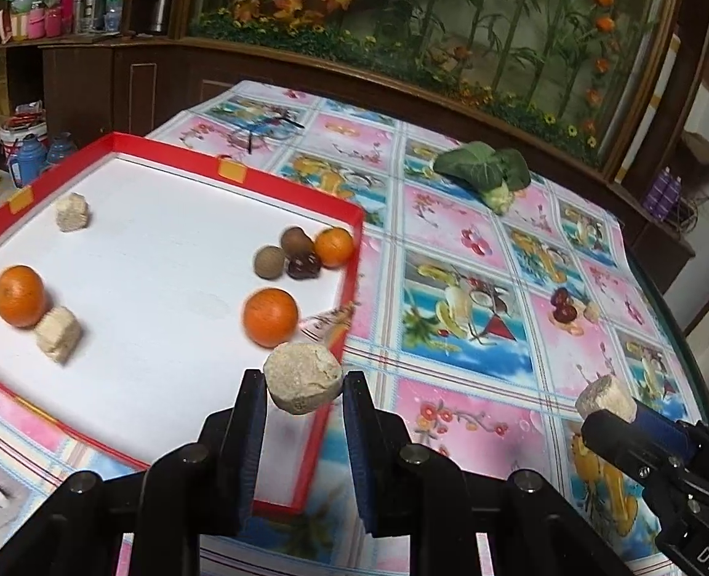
Q: distance camera point x=228, y=212
A: Looks like 29.9 centimetres.
Q: distance camera point x=341, y=186
A: Looks like 41.0 centimetres.
Q: distance camera point x=283, y=324
A: Looks like 20.5 centimetres.
